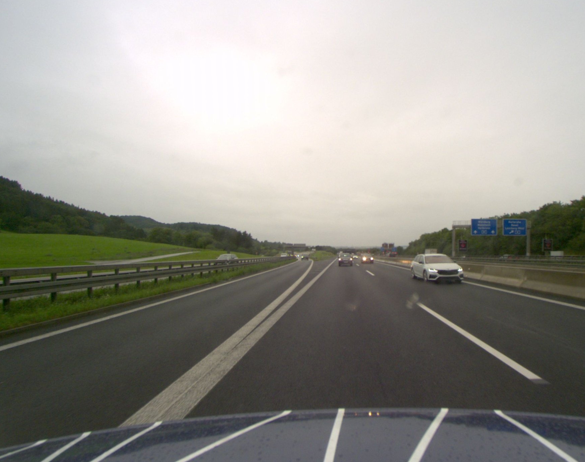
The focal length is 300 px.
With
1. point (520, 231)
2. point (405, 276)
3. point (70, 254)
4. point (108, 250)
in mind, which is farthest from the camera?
point (108, 250)

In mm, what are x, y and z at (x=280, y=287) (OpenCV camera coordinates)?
(-482, 2891, 15414)

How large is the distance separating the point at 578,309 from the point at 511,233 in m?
63.8

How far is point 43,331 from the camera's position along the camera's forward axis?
27.1 feet

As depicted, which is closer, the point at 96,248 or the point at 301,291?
the point at 301,291

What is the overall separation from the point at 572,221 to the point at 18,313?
7634 centimetres

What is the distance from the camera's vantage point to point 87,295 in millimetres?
12833

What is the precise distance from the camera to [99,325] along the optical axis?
852 cm

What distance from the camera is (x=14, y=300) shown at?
874cm

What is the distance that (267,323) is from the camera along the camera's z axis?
7647 mm

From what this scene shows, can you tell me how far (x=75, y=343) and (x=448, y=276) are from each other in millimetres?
14686

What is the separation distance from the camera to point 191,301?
39.8 feet

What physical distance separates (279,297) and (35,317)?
6.88 metres

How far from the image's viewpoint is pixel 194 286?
16.7 m

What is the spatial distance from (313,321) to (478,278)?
11.4 meters

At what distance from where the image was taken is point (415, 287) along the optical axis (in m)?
13.2

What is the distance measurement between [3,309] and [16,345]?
3.58 metres

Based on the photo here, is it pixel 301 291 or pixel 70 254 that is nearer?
pixel 301 291

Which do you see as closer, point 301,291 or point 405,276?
point 301,291

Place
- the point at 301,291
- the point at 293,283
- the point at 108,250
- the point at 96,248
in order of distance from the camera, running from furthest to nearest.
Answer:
1. the point at 96,248
2. the point at 108,250
3. the point at 293,283
4. the point at 301,291

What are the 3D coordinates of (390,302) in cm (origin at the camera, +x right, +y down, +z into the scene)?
(335, 239, 970)

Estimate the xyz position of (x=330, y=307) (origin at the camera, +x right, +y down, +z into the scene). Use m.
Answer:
(1.24, 2.37, 9.13)

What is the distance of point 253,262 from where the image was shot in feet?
106
